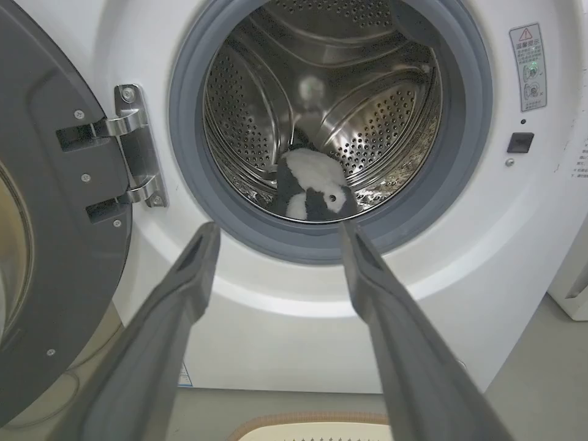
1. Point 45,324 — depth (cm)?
29.4 cm.
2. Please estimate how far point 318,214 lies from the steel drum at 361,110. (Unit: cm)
29.3 cm.
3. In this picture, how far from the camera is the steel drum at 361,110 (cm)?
69.5 cm.
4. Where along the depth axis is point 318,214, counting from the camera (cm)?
58.0 cm.
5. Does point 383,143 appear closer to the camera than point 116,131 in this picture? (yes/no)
No.
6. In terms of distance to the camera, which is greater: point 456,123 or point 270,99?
Point 270,99.
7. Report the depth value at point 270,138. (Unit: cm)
72.5 cm.
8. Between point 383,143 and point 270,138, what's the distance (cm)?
27.8 cm.
